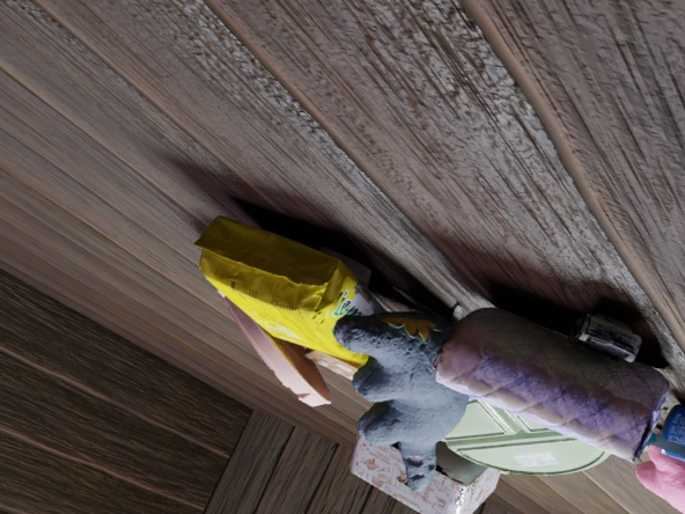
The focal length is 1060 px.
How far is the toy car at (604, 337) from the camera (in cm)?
87.4
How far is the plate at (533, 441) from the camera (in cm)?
125.7
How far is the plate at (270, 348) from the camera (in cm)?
129.2
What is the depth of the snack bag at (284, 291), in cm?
110.1
